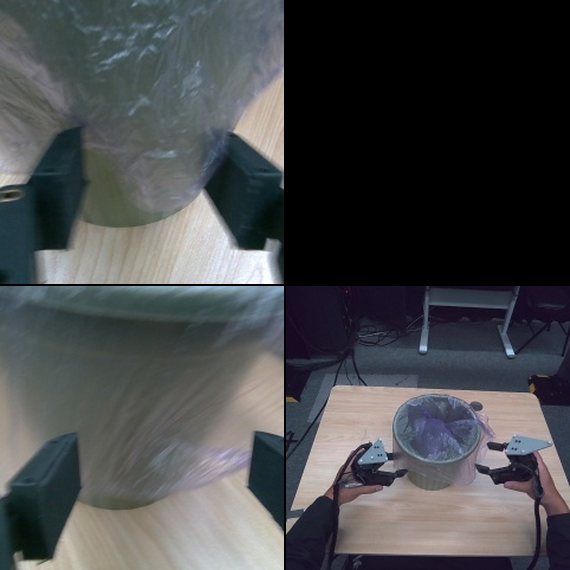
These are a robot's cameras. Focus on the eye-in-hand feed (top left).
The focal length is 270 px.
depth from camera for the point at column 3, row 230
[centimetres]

6 centimetres

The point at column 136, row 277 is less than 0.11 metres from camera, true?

no

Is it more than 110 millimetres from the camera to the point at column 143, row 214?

yes

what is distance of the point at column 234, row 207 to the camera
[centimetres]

9 centimetres

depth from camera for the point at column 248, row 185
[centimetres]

8 centimetres

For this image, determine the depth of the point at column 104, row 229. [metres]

0.20 metres

